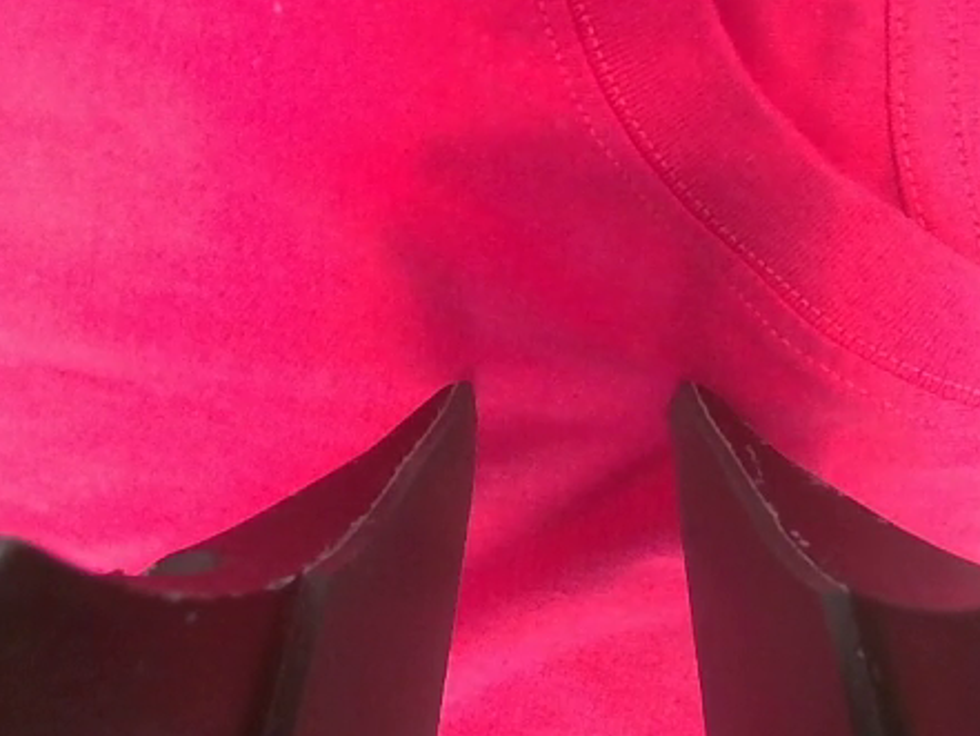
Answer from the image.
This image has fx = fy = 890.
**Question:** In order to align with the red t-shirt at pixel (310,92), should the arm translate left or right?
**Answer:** left

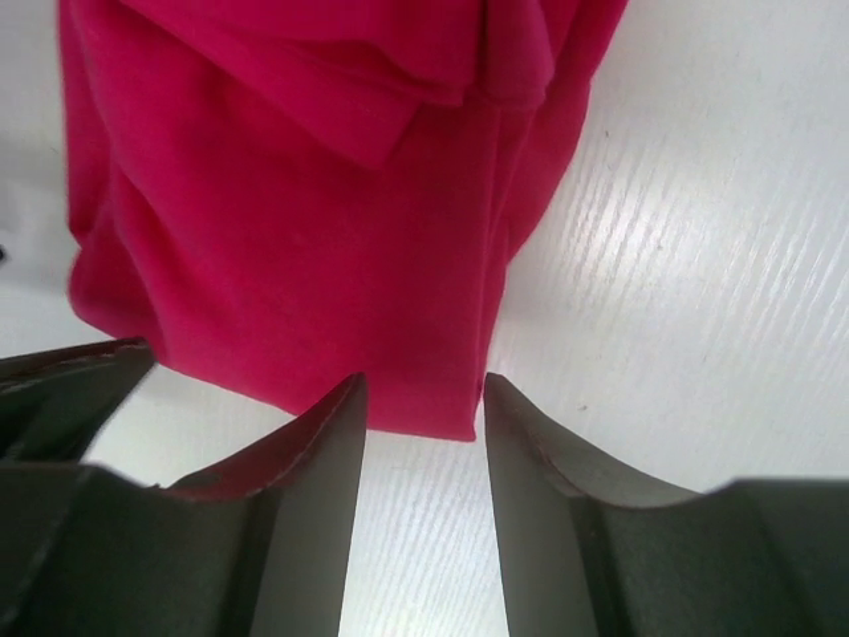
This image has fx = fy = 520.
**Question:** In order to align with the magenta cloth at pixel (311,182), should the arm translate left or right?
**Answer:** left

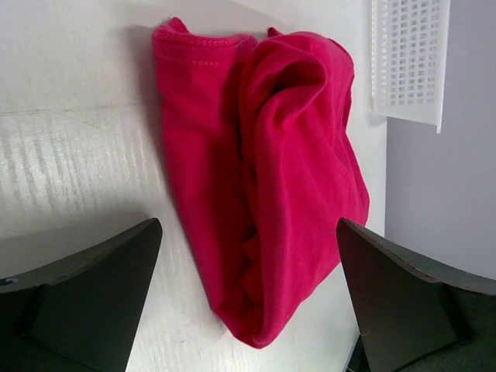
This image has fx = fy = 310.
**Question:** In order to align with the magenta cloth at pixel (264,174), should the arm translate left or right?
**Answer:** right

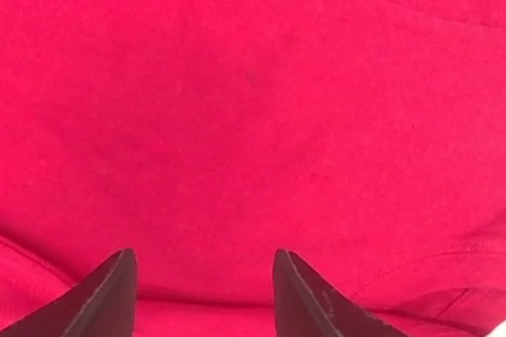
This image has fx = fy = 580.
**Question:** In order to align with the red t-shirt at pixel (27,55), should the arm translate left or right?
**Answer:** left

